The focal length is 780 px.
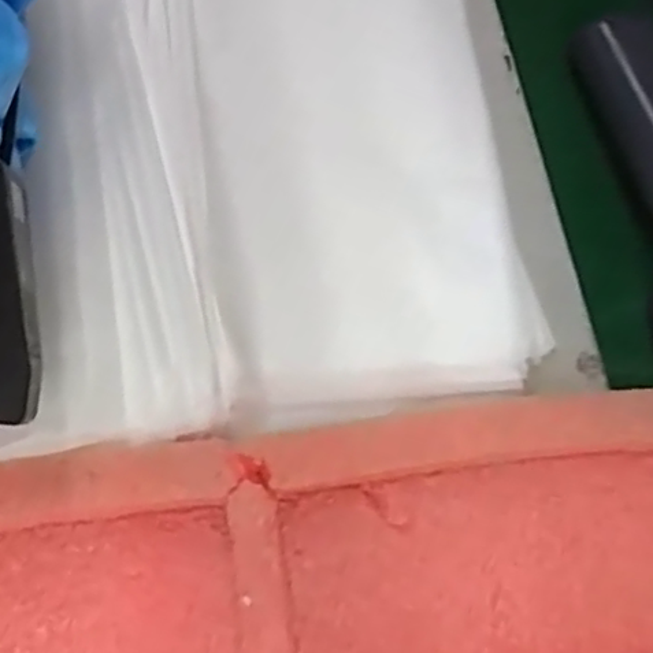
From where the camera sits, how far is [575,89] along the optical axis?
35.8cm

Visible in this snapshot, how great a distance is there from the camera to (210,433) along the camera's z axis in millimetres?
247

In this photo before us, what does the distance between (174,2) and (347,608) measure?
8.85 inches

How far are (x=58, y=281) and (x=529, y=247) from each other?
0.174 meters

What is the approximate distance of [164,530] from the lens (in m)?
0.252

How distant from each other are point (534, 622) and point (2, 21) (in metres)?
0.241

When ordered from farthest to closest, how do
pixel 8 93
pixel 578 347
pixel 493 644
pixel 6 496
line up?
pixel 578 347, pixel 493 644, pixel 6 496, pixel 8 93

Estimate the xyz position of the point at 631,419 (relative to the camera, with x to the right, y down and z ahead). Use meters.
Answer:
(0.099, 0.030, 0.267)

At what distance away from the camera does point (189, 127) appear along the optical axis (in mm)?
277

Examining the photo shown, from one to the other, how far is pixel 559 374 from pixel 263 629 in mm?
141

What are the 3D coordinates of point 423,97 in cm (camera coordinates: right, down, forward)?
(3.8, -9.1, 30.7)

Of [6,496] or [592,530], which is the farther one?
[592,530]

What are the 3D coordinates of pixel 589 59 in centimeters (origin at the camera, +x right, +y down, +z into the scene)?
(11.4, -11.6, 33.8)

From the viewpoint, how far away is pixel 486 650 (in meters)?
0.258

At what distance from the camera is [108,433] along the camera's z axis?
0.240 meters

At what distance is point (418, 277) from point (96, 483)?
13.0 centimetres

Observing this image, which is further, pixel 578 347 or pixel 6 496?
pixel 578 347

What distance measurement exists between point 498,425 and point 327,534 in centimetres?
6.6

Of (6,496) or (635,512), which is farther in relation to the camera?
(635,512)

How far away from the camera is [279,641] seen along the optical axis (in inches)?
9.42

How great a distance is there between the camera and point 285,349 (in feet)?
0.869

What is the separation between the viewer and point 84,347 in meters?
0.248

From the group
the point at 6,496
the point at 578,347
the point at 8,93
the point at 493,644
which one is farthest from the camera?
the point at 578,347
